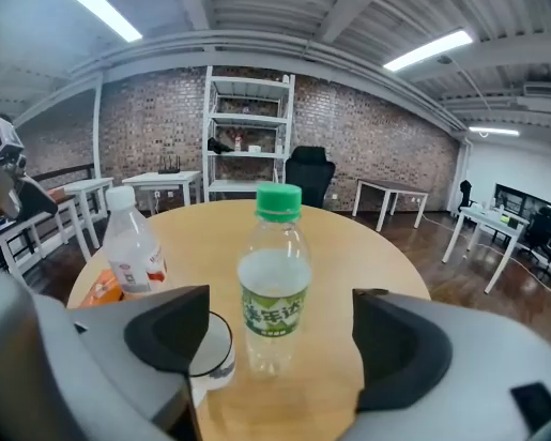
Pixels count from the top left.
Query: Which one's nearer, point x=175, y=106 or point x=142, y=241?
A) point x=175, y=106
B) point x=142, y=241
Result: B) point x=142, y=241
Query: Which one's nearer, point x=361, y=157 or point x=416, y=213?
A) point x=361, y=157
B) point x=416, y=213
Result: A) point x=361, y=157
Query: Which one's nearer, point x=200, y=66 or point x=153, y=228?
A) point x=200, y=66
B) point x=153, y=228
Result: B) point x=153, y=228
